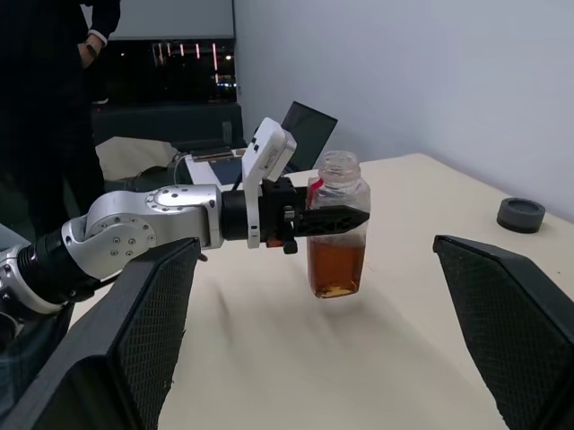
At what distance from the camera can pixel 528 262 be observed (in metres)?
0.074

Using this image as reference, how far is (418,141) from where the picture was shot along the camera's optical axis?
841 mm

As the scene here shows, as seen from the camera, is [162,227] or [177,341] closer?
[177,341]

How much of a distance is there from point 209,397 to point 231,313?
4.10 inches

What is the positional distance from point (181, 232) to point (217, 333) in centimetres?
15.1

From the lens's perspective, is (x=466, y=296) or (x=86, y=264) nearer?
(x=466, y=296)

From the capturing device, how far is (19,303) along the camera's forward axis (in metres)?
0.280

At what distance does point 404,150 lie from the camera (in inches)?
34.75

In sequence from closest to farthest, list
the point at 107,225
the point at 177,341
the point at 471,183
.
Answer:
the point at 177,341, the point at 107,225, the point at 471,183

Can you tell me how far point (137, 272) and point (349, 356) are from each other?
329mm

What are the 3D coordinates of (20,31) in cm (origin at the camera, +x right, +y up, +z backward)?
(-74.1, 52.2, -97.8)

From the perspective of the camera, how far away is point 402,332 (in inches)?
15.07

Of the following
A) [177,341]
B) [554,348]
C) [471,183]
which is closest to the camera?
[554,348]

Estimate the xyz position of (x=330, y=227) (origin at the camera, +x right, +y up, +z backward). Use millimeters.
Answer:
(43, -10, -316)

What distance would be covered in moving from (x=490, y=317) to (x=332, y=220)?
9.22 inches

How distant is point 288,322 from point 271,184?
6.84 inches

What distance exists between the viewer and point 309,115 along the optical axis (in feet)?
3.196

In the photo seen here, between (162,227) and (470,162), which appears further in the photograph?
(470,162)

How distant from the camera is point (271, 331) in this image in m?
0.387

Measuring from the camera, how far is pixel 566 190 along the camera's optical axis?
572 mm

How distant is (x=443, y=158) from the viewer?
794mm

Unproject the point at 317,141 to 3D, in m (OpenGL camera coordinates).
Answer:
(0.094, 0.200, -0.937)
